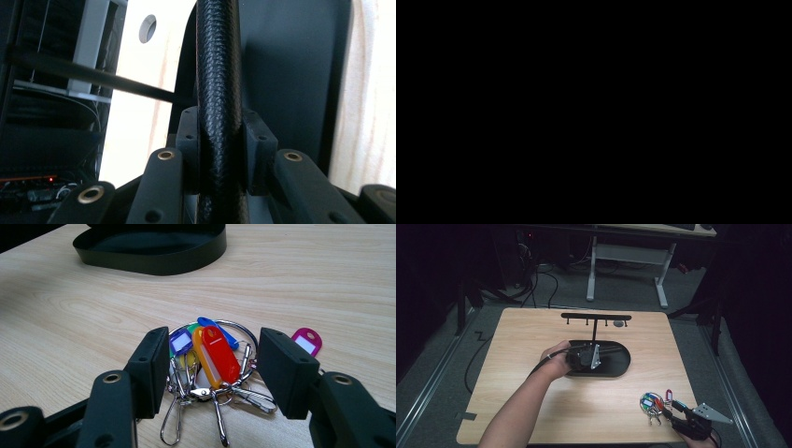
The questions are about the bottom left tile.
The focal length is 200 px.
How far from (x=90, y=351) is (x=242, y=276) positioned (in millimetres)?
189

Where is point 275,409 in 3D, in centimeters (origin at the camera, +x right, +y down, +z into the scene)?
(4.9, 4.6, 12.8)

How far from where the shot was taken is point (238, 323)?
0.193 m

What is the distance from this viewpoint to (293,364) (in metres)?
0.073

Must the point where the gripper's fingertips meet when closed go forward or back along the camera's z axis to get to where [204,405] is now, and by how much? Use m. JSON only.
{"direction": "forward", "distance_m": 0.028}

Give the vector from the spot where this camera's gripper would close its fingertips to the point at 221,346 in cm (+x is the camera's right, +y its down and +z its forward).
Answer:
(0.8, 0.1, 3.5)

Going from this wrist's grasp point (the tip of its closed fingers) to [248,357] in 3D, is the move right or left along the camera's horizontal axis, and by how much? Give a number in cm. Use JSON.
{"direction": "right", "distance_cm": 3.0}

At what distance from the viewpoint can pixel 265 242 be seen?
30.4 cm

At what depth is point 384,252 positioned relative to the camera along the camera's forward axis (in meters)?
0.236

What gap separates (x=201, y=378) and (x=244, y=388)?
0.103 feet

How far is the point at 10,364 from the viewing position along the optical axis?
8.07 inches

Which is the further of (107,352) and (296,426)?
(107,352)

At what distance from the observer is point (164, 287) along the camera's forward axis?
0.851ft

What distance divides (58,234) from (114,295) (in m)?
0.410

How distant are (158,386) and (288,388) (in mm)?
49

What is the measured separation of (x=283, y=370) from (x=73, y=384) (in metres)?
0.171

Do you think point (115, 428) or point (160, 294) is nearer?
point (115, 428)

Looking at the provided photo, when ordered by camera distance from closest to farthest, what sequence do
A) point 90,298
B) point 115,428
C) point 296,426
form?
point 115,428
point 296,426
point 90,298

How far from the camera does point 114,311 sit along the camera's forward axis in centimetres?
24.1

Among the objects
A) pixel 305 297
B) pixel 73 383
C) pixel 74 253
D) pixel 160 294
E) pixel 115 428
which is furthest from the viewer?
pixel 74 253

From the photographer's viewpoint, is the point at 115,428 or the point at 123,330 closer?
the point at 115,428

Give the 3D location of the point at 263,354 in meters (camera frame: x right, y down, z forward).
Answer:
(0.032, 0.009, 0.097)

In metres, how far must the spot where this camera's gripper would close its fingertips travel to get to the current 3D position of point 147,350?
0.043

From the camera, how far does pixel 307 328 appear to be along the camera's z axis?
0.536 feet

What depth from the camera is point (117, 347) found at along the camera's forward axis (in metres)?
0.197

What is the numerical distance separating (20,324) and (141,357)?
272mm

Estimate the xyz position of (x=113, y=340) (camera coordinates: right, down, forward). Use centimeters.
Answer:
(-8.5, 0.5, 20.4)
